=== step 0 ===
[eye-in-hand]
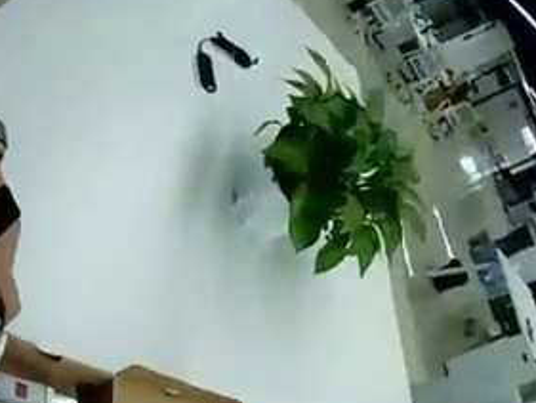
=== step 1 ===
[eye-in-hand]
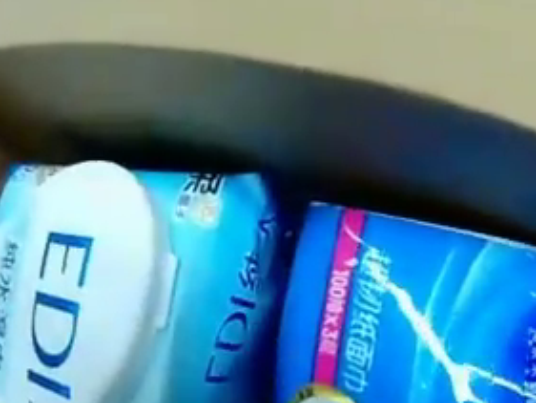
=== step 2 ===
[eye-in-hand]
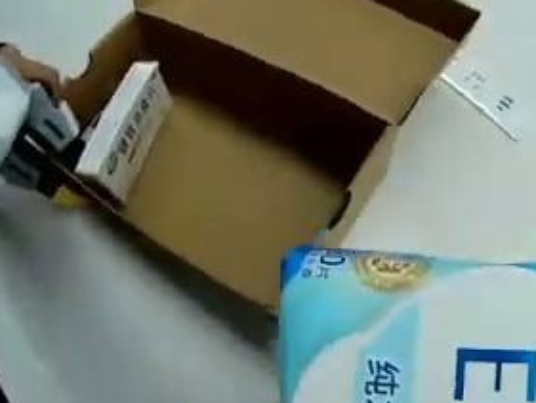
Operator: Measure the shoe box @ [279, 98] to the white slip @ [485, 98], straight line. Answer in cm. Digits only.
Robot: 22.3
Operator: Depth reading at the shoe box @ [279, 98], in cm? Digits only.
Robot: 32.8
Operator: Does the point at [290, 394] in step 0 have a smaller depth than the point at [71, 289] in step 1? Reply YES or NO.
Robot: NO
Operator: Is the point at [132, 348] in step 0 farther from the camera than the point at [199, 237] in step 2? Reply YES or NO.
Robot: YES
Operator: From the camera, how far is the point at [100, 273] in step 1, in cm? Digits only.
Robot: 8.2
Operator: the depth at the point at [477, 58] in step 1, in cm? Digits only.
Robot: 5.7
